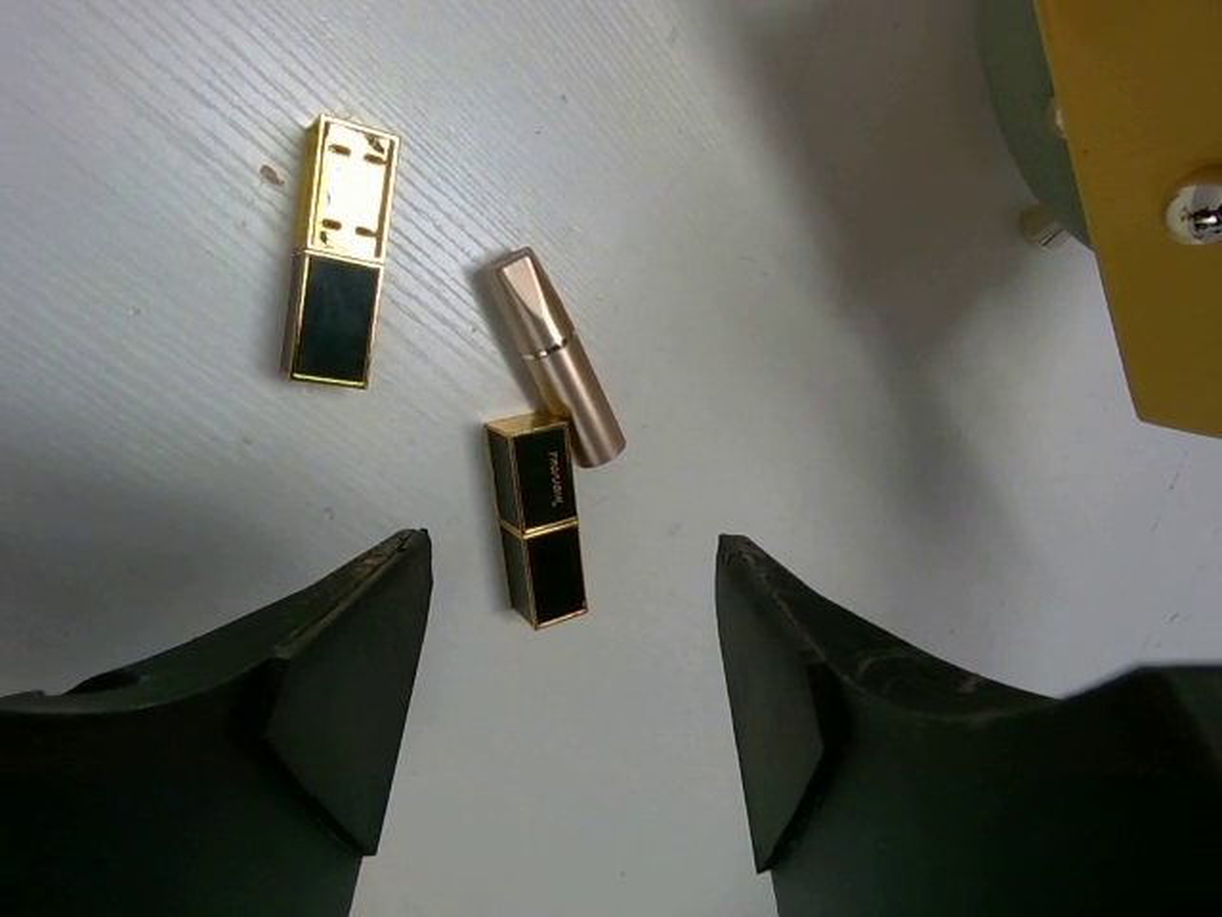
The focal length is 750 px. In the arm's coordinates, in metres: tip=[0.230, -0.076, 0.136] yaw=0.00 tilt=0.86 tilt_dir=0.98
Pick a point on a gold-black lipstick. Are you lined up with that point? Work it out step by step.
Gold-black lipstick: pixel (535, 520)
Where the gripper would land, going straight down: (384, 452)
Error right in the picture: about 0.044 m
Error up in the picture: about -0.025 m
Picture right, in the arm's axes = (cos(yaw), sin(yaw)) = (cos(0.00), sin(0.00)) = (1.000, 0.000)
Picture up, in the arm's axes = (-sin(yaw), cos(yaw)) = (0.000, 1.000)
Move = error right * picture right + error up * picture up = 0.044 * (1.000, 0.000) + (-0.025) * (0.000, 1.000) = (0.044, -0.025) m
Goal = tip + move = (0.230, -0.076) + (0.044, -0.025) = (0.274, -0.101) m
Length of the move = sqrt(0.044^2 + (-0.025)^2) = 0.051 m
Lined up (within 0.02 m)? 0.051 >= 0.02, so no
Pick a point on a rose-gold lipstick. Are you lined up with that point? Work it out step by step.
Rose-gold lipstick: pixel (558, 356)
Where the gripper would land, going straight down: (384, 452)
Error right in the picture: about 0.055 m
Error up in the picture: about 0.031 m
Picture right, in the arm's axes = (cos(yaw), sin(yaw)) = (cos(0.00), sin(0.00)) = (1.000, 0.000)
Picture up, in the arm's axes = (-sin(yaw), cos(yaw)) = (0.000, 1.000)
Move = error right * picture right + error up * picture up = 0.055 * (1.000, 0.000) + 0.031 * (0.000, 1.000) = (0.055, 0.031) m
Goal = tip + move = (0.230, -0.076) + (0.055, 0.031) = (0.285, -0.045) m
Length of the move = sqrt(0.055^2 + 0.031^2) = 0.063 m
Lined up (within 0.02 m)? 0.063 >= 0.02, so no
